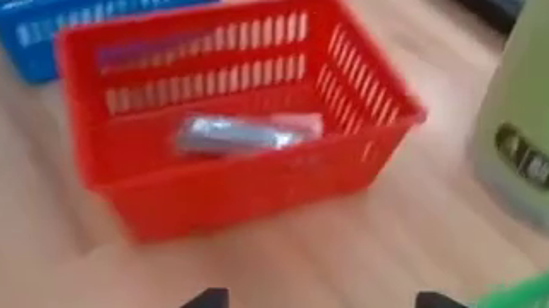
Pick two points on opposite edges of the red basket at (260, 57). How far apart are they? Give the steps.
Actual span ≈ 11.4 cm
Edges: (225, 4), (264, 215)
Span in pixels = √((264 − 225)² + (215 − 4)²) = 215 px
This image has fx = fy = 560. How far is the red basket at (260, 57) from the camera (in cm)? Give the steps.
Distance from the camera = focal length × actual span / span in pixels = 560 × 11.4 / 215 = 29.7 cm
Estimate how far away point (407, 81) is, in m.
0.355
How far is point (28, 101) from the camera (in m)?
0.324
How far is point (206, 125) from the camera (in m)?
0.299
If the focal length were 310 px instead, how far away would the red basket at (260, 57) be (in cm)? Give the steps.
Distance from the camera = focal length × actual span / span in pixels = 310 × 11.4 / 215 = 16.4 cm
